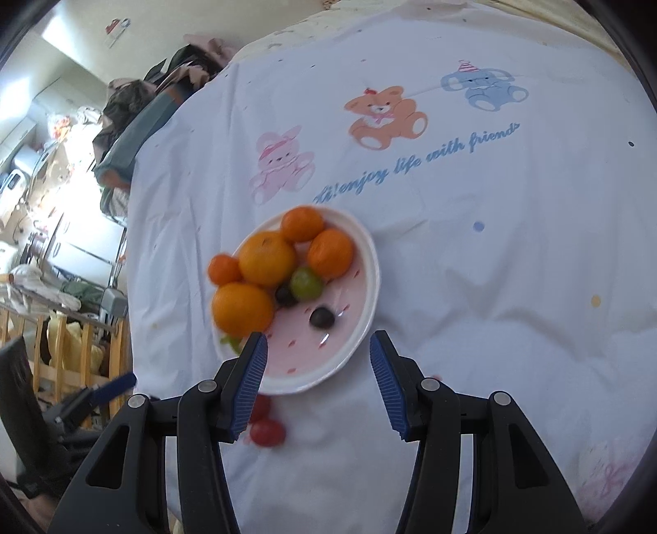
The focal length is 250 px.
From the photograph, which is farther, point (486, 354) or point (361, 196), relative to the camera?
point (361, 196)

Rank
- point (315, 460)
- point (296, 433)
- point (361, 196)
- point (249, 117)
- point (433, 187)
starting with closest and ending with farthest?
point (315, 460) → point (296, 433) → point (433, 187) → point (361, 196) → point (249, 117)

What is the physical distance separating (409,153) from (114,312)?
80.03 inches

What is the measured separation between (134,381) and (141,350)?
0.17 m

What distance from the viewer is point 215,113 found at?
49.6cm

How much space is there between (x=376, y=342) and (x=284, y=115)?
431mm

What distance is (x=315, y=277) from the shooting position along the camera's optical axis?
0.24 meters

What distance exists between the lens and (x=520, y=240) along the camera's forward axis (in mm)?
162

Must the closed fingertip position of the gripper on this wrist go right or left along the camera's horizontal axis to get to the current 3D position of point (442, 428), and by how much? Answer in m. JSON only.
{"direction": "right", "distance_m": 0.035}

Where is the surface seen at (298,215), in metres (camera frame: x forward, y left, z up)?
(0.242, 0.019, 0.056)

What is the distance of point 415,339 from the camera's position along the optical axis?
7.30 inches

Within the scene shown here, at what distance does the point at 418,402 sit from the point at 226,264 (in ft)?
0.78

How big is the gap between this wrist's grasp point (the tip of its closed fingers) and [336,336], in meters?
0.09

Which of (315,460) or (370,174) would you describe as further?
(370,174)

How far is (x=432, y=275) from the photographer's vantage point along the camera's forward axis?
0.20 metres

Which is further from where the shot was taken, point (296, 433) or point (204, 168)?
point (204, 168)

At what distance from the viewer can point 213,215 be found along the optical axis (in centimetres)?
37.0

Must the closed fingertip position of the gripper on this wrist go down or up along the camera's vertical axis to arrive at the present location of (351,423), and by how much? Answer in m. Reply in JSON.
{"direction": "down", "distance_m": 0.082}

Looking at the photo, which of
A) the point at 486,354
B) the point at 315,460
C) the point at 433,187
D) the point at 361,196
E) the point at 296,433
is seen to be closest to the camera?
the point at 486,354

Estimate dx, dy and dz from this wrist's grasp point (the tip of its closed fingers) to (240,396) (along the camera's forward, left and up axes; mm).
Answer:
(-53, 28, -5)

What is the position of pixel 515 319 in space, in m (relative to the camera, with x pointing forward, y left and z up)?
(0.150, -0.152, -0.036)

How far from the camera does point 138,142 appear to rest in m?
0.46

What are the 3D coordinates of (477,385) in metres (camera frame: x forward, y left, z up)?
(0.145, -0.116, -0.082)

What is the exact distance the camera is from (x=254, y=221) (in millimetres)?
333

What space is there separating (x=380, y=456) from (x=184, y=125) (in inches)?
30.58

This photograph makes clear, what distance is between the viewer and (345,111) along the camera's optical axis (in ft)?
1.05

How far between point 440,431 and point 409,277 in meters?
0.16
